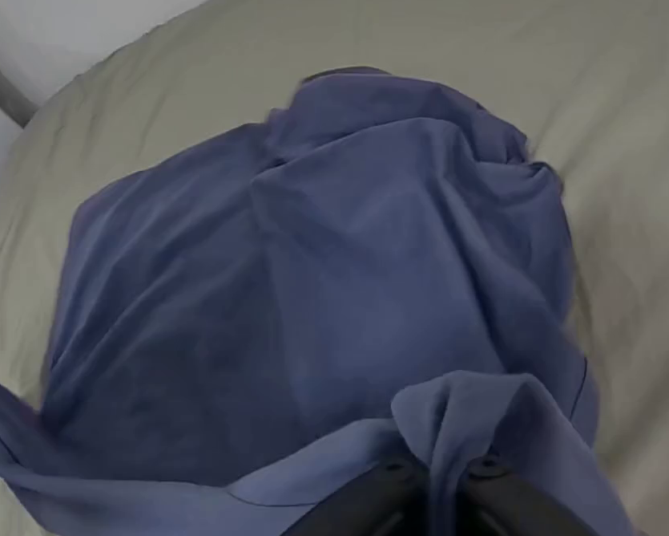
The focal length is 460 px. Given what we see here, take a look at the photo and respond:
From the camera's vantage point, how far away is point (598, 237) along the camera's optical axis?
0.230 meters

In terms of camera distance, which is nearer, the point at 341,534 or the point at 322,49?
the point at 341,534

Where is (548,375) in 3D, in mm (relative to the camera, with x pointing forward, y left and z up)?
(202, -103, -54)

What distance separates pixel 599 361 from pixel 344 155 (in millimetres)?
201

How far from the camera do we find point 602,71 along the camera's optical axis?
28.0 centimetres

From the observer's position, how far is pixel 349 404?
254 millimetres

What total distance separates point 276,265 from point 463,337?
15.3 cm

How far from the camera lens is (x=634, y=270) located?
211 millimetres

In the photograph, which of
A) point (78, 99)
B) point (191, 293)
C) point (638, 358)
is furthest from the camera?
point (78, 99)

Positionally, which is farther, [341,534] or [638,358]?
[638,358]

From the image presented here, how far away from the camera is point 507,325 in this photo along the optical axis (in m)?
0.220

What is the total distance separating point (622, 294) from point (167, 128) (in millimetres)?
562

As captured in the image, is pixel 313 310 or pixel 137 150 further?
pixel 137 150

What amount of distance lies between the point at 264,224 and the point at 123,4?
3.429 ft

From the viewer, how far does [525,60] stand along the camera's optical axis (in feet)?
1.057

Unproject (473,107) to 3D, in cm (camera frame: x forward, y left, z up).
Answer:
(27.2, -8.7, 10.4)

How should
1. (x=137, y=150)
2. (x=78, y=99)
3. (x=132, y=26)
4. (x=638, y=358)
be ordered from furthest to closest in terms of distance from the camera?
(x=132, y=26)
(x=78, y=99)
(x=137, y=150)
(x=638, y=358)

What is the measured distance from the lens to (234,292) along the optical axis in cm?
35.1

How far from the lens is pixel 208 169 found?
0.441 m

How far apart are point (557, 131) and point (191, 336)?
1.029ft

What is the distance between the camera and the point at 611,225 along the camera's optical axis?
0.229 m

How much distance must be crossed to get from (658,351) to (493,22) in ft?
1.084

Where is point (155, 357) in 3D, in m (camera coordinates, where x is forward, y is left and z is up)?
(0.365, 0.152, -0.074)
